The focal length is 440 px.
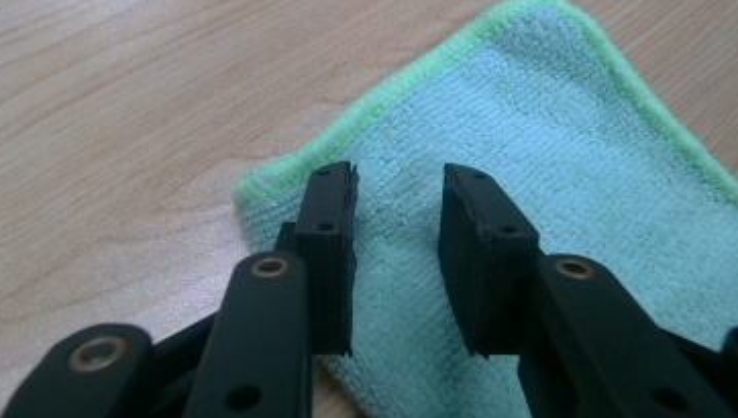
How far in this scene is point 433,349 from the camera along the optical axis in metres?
0.09

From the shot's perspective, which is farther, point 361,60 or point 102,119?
point 361,60

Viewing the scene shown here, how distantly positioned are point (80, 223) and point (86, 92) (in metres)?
0.04

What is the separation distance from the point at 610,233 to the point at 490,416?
0.06 m

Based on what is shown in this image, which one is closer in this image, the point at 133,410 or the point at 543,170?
the point at 133,410

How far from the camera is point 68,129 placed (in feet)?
0.37

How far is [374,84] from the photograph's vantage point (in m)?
0.13

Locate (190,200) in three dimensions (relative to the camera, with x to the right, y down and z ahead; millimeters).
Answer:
(-45, -2, 112)

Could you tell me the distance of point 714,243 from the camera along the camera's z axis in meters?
0.12

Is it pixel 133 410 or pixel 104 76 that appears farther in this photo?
pixel 104 76

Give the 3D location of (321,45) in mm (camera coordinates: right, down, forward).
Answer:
(-15, -50, 136)

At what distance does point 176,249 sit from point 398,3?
105mm

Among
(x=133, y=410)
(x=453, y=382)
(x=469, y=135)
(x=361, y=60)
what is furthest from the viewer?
(x=361, y=60)

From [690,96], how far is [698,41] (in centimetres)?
2.8

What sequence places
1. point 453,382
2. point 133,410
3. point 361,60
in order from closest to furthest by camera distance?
point 133,410 < point 453,382 < point 361,60

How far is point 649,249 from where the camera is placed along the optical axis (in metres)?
0.11

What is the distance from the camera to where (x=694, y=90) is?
15.5 centimetres

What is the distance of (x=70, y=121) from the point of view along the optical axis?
0.11 metres

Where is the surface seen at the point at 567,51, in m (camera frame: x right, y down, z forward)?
(0.057, -0.045, 0.126)

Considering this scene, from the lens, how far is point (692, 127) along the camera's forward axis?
14.9 centimetres

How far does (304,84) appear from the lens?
0.426 ft

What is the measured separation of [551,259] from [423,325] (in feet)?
0.11

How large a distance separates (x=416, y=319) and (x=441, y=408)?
0.02 metres
